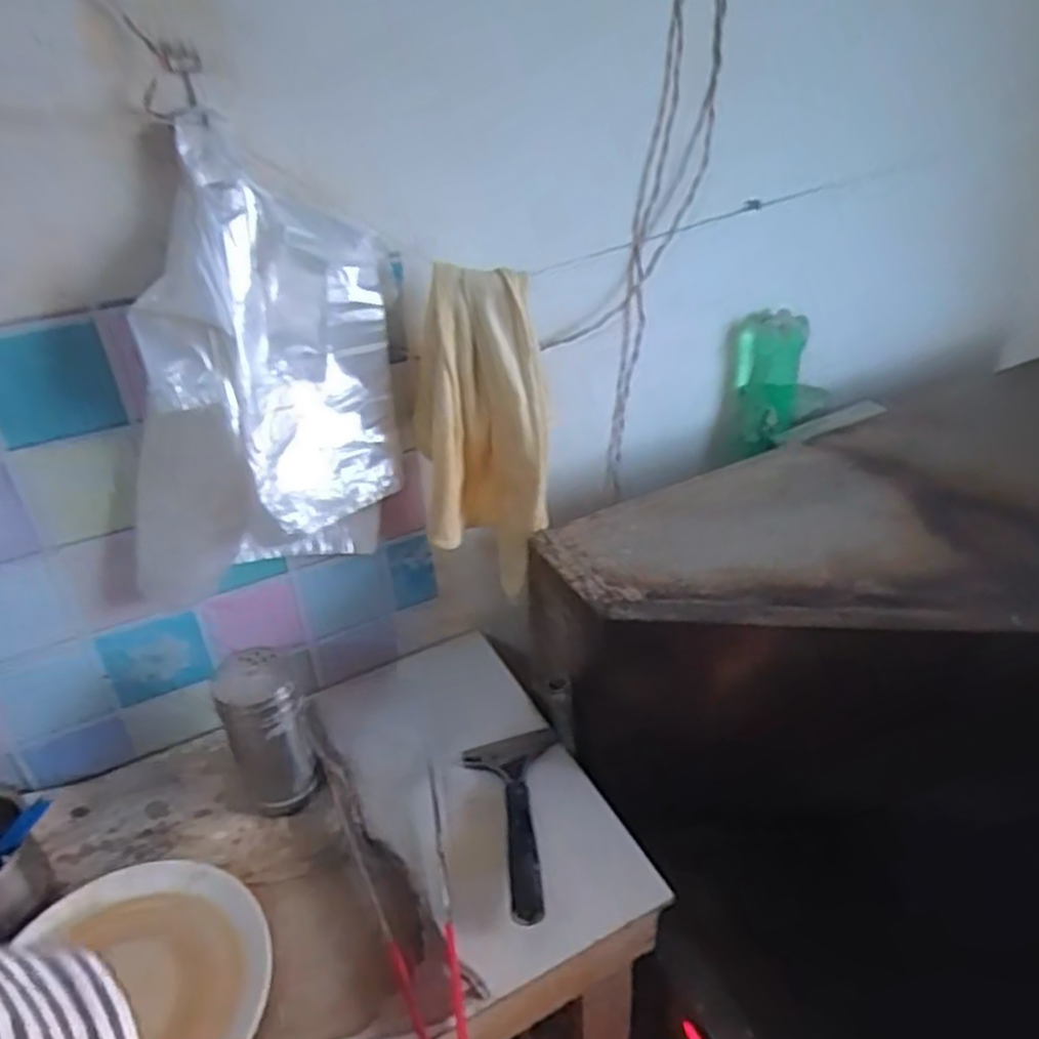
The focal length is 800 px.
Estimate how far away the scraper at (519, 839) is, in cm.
77.3
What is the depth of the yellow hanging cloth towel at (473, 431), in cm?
77.3
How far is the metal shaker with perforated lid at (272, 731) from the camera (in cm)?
77.5
